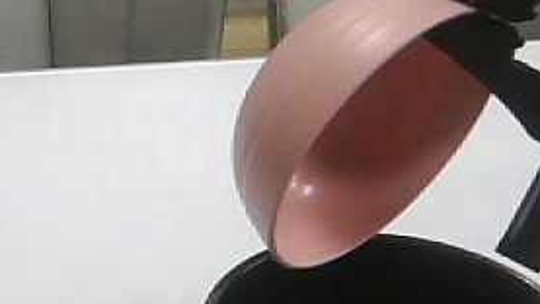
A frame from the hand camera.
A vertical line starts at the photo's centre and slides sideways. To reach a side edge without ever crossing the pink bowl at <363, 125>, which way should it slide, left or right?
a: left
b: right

a: left

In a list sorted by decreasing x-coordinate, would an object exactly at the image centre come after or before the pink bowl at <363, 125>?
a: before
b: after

b: after

